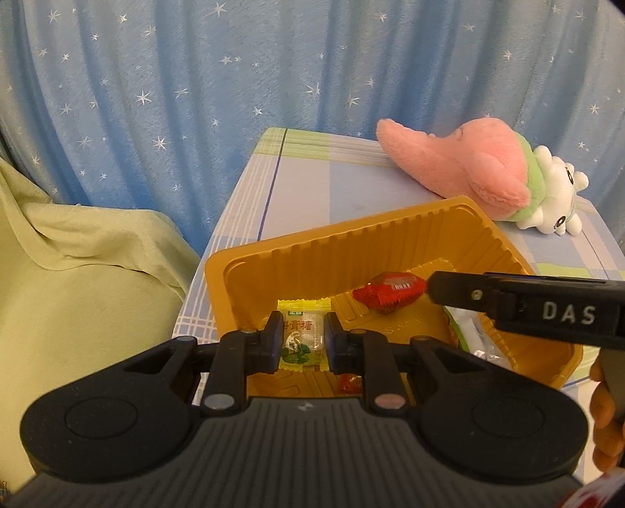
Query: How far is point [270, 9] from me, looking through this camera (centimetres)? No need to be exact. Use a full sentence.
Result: Point [270, 9] has a depth from the camera of 36 centimetres.
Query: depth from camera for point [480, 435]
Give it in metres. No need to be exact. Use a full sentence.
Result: Relative to the camera, point [480, 435] sits at a depth of 0.04 metres.
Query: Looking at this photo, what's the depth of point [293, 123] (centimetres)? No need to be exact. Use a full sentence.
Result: The range from the camera to point [293, 123] is 52 centimetres.
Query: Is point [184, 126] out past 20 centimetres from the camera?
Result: yep
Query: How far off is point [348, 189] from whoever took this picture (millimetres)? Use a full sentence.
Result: The range from the camera to point [348, 189] is 378 millimetres.
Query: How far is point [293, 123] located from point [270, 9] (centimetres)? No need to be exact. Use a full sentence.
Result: The direct distance between point [293, 123] and point [270, 9] works out to 23 centimetres.
